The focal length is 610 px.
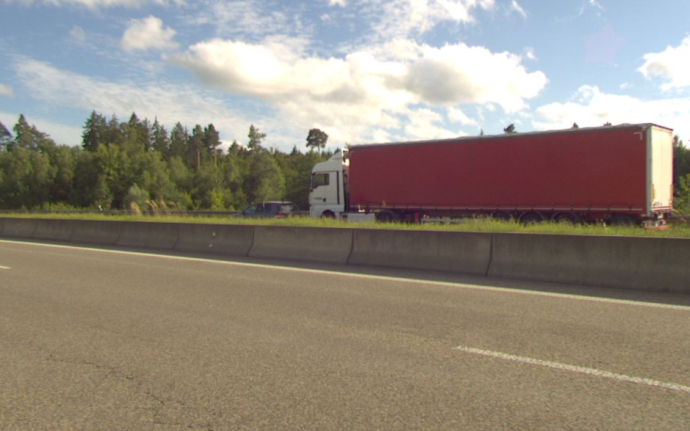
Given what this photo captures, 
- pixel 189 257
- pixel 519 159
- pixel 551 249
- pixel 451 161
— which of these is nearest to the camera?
pixel 551 249

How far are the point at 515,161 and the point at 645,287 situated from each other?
1431cm

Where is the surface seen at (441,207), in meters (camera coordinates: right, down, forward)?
(4.06, -0.36, 25.40)

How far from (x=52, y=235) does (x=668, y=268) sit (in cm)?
2209

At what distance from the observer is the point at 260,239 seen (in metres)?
15.7

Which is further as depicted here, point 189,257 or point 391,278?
point 189,257

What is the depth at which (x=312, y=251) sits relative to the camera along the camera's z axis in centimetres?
1436

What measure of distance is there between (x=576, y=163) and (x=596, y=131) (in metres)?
1.29

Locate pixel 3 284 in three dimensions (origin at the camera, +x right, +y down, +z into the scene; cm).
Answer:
(-623, 122, 1140)

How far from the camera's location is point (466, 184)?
24.6 m

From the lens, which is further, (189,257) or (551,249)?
(189,257)

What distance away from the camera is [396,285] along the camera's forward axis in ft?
34.1

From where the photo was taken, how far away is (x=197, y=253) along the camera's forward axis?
17301mm

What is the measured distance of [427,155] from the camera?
25.8 m

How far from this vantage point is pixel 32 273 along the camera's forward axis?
43.4 ft

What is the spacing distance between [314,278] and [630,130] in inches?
551

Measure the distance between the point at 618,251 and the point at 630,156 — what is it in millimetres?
11973

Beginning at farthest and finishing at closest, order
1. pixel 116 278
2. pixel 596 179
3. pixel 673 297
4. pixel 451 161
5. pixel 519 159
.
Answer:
pixel 451 161
pixel 519 159
pixel 596 179
pixel 116 278
pixel 673 297

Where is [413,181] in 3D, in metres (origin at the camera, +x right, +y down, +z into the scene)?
(3.00, -1.43, 26.33)

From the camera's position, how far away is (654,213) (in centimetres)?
2016

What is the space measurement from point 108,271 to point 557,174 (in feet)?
51.6

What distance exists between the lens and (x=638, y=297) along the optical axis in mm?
8557

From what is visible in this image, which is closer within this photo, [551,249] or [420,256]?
[551,249]
